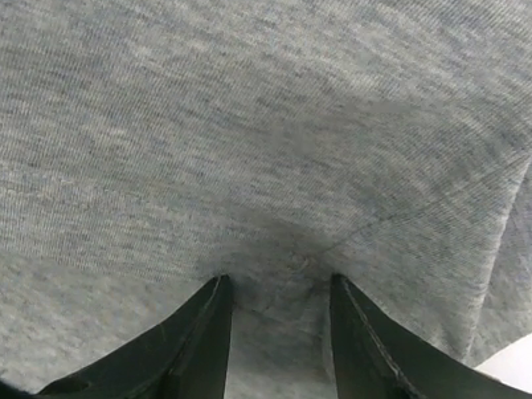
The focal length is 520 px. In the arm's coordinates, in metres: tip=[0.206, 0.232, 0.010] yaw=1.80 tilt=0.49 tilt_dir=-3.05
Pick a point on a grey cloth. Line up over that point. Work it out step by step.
Grey cloth: pixel (118, 102)
Spot straight below the gripper: (278, 289)
Error right in the picture ≈ -0.038 m
Error up in the picture ≈ 0.054 m
Picture right, in the arm's axes = (cos(yaw), sin(yaw)) = (cos(1.80), sin(1.80)) = (-0.227, 0.974)
Picture up, in the arm's axes = (-sin(yaw), cos(yaw)) = (-0.974, -0.227)
Move = error right × picture right + error up × picture up = -0.038 × (-0.227, 0.974) + 0.054 × (-0.974, -0.227) = (-0.044, -0.049) m
Target = tip + move = (0.206, 0.232) + (-0.044, -0.049) = (0.162, 0.183) m
Length of the move = √((-0.044)² + (-0.049)²) = 0.066 m
Lined up before the move (within 0.02 m)? 0.066 ≥ 0.02, so no
